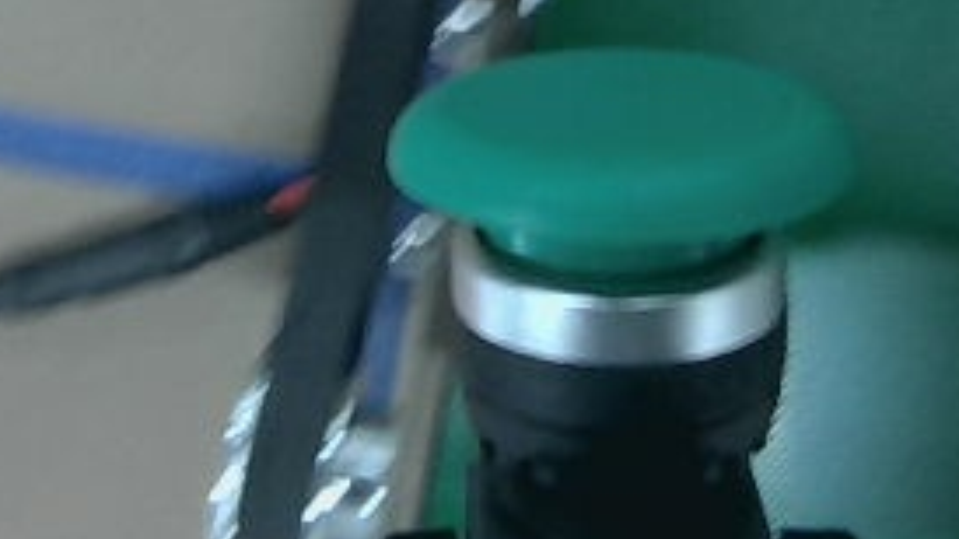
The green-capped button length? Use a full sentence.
Measured along its longest side, the green-capped button is about 42 mm.
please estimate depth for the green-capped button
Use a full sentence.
The green-capped button is at a depth of 140 mm.
